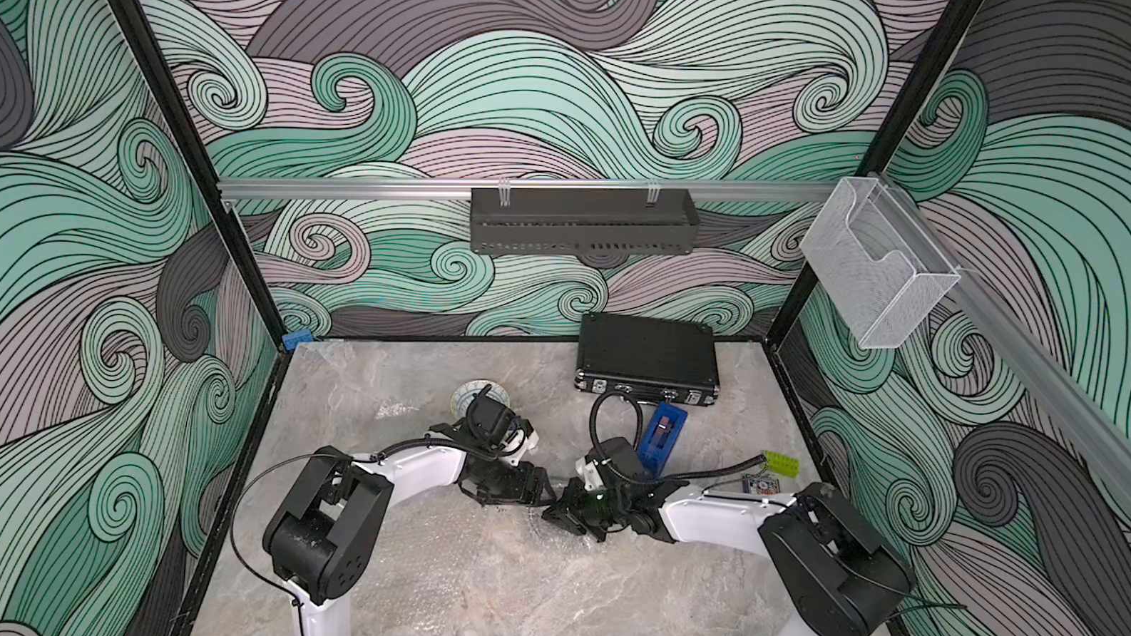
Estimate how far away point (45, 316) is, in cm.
63.7
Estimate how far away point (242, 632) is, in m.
0.826
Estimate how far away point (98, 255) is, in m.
0.718
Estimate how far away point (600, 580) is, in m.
0.873
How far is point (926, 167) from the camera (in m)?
0.839
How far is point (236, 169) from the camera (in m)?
0.964
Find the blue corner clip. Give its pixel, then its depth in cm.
(290, 341), 124.4 cm
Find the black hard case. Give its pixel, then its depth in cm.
(612, 349), 116.2 cm
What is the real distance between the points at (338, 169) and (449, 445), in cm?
61.2
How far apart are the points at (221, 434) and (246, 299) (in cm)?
30.2
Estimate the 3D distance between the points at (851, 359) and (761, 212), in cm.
33.8
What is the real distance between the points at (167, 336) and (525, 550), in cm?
70.7
